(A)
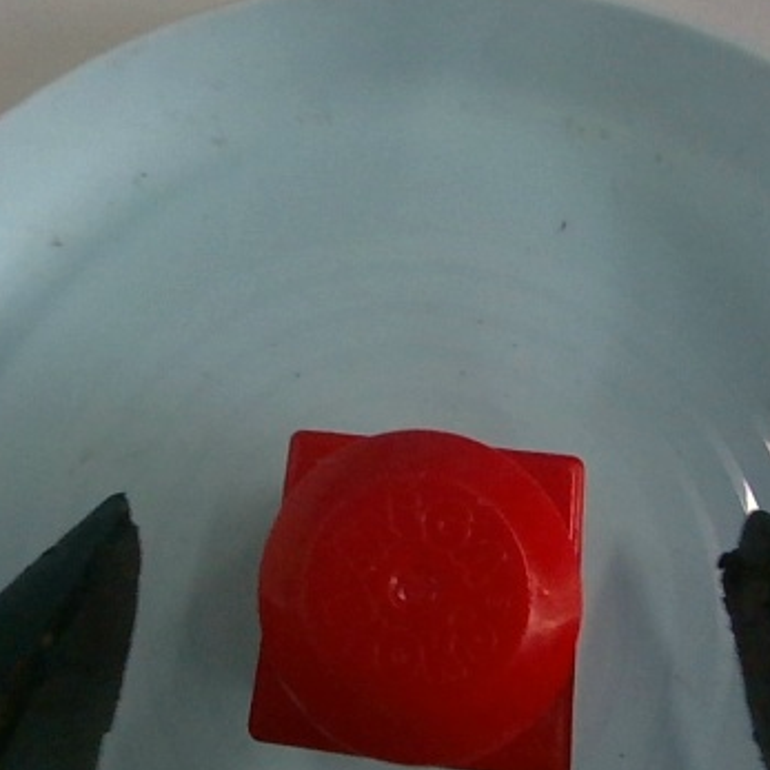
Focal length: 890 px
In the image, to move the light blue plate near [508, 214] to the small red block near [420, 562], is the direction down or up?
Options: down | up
down
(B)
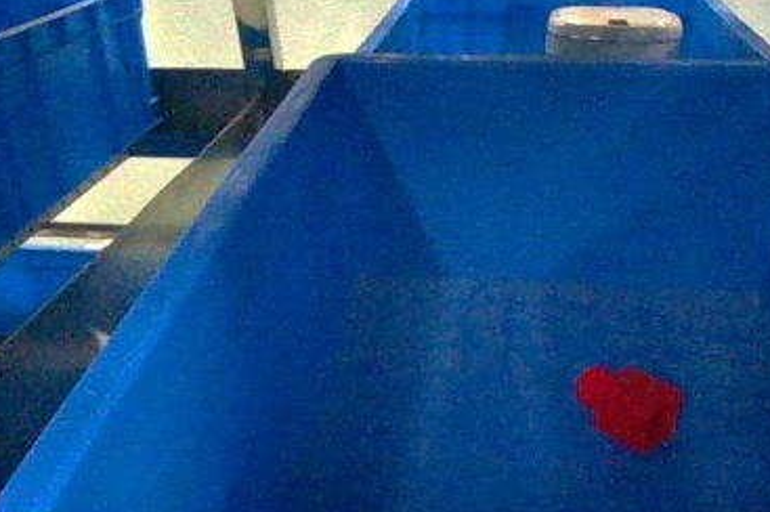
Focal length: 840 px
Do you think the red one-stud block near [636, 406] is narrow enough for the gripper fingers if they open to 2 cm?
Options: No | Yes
No
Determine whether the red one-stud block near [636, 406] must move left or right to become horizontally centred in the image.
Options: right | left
left
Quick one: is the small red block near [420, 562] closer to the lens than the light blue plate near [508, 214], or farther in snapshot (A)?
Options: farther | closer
closer
